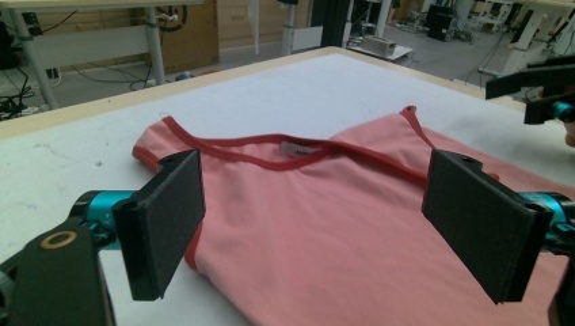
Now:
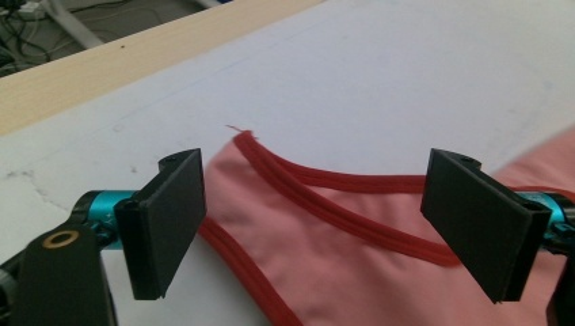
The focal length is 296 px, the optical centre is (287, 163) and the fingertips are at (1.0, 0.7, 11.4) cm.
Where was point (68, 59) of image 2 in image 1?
[71, 108]
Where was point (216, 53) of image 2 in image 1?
[163, 99]
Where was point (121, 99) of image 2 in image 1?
[104, 118]
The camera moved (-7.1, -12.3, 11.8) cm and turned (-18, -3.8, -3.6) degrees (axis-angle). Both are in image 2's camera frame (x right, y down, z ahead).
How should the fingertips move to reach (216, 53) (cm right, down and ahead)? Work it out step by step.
Same point in image 1: (163, 99)
Lens distortion: small
Without the rotation = (163, 99) rotated by (18, 3.8, 3.6) degrees = (179, -14)
Shift in y = -14 - 53 = -67 px
Pixels from centre = -14 - 163 = -177 px
Depth = (focal length * move down - pixels from centre * move ahead) / shift = (296 * (-12.3) - (-177) * 11.8) / (-67) = (-3640.8 - (-2088.6)) / (-67) = -1552.2 / (-67) = 23.2 cm
Right of the camera = (x - centre x) * depth / focal length = (216 - 287) * 23.2 / 296 = -5.6 cm
Down from the camera = (y - centre y) * depth / focal length = (53 - 163) * 23.2 / 296 = -8.6 cm
From the fingertips = (right, down, depth) - fingertips = (-5.6, -8.6, 23.2) - (1.0, 0.7, 11.4) = (-6.6, -9.3, 11.8) cm
Would the fingertips close on that exact spot? no
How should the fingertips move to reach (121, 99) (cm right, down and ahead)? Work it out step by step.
Same point in image 1: (104, 118)
Lens distortion: small
Without the rotation = (104, 118) rotated by (18, 3.8, 3.6) degrees = (118, 6)
Shift in y = 6 - 99 = -93 px
Pixels from centre = 6 - 163 = -157 px
Depth = (focal length * move down - pixels from centre * move ahead) / shift = (296 * (-12.3) - (-157) * 11.8) / (-93) = (-3640.8 - (-1852.6)) / (-93) = -1788.2 / (-93) = 19.2 cm
Right of the camera = (x - centre x) * depth / focal length = (121 - 287) * 19.2 / 296 = -10.8 cm
Down from the camera = (y - centre y) * depth / focal length = (99 - 163) * 19.2 / 296 = -4.2 cm
From the fingertips = (right, down, depth) - fingertips = (-10.8, -4.2, 19.2) - (1.0, 0.7, 11.4) = (-11.8, -4.9, 7.8) cm
Would the fingertips close on that exact spot? no
